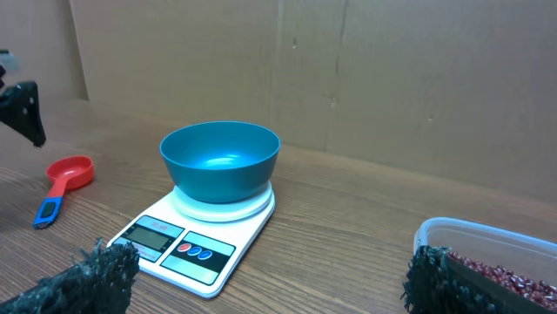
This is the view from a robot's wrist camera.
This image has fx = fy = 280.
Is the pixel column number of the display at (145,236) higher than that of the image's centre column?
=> no
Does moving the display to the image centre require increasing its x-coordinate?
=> yes
